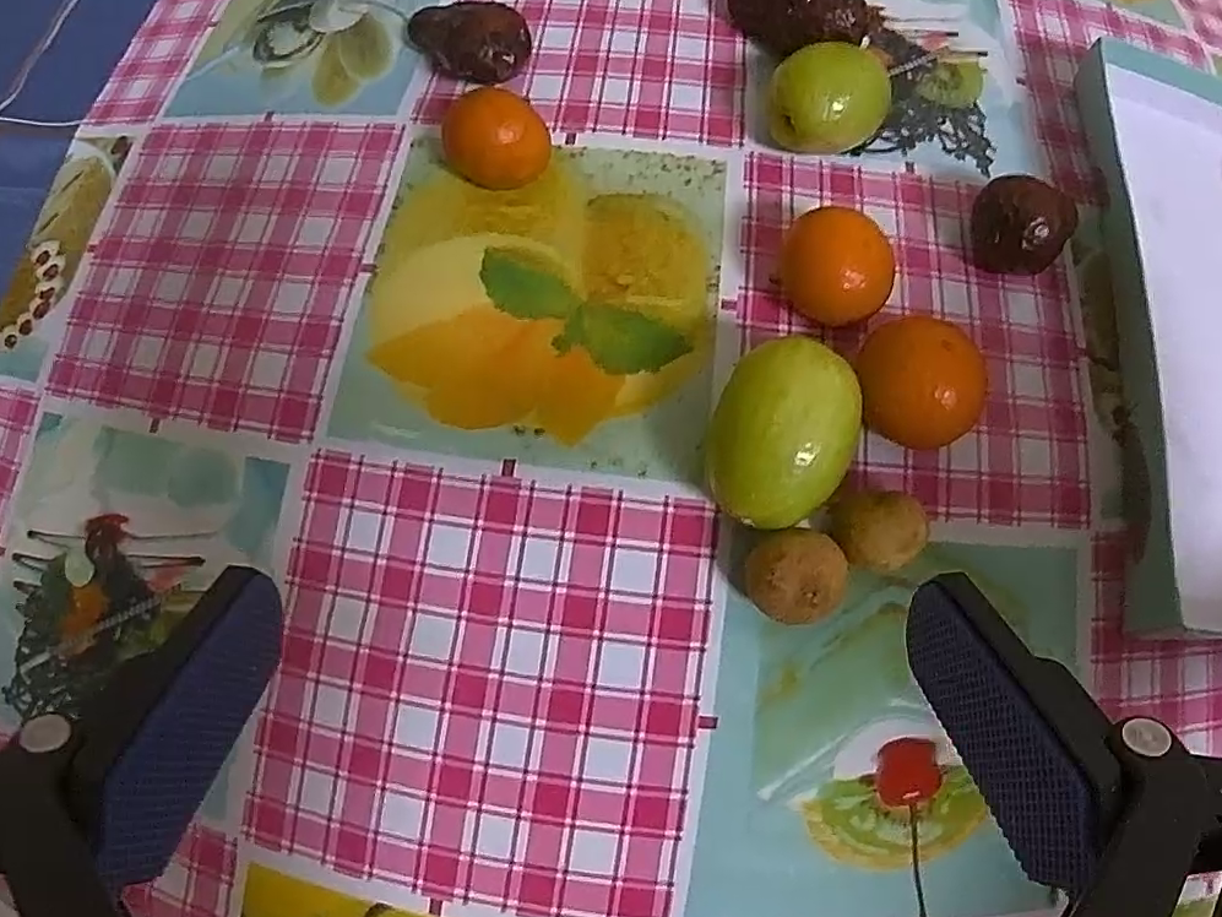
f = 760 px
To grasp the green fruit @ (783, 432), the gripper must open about 0.037 meters.
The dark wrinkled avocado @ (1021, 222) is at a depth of 0.211 meters.
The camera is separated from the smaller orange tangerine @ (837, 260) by 0.205 meters.
